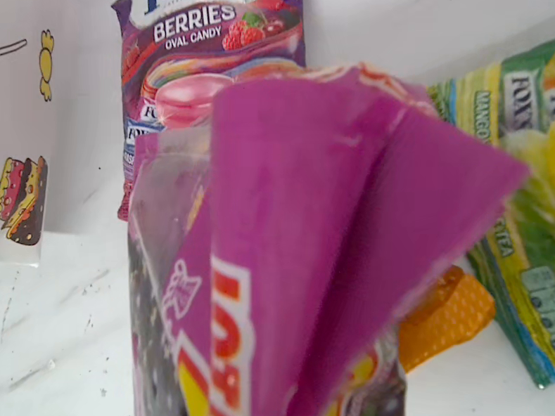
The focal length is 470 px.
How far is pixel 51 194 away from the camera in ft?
1.06

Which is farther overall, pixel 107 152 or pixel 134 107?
pixel 107 152

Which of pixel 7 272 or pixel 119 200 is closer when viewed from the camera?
pixel 119 200

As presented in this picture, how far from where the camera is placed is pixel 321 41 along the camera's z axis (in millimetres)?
278

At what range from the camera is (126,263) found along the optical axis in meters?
0.30

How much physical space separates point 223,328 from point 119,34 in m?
0.30

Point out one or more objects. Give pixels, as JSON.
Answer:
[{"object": "glossy purple grape pack", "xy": [297, 230]}]

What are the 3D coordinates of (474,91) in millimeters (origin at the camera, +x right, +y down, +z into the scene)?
(88, -52, 226)

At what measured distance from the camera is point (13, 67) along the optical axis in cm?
27.8

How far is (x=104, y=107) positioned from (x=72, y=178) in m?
0.05

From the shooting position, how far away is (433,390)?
0.24 metres

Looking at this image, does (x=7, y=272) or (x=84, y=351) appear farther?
(x=7, y=272)

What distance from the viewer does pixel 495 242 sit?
0.734ft

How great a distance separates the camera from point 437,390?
243 mm

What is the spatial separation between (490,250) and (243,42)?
157 mm

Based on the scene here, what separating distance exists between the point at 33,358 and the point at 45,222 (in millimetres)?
87

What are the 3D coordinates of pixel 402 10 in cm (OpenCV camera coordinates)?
(6.8, -10.4, 26.5)

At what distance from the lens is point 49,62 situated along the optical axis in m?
0.32
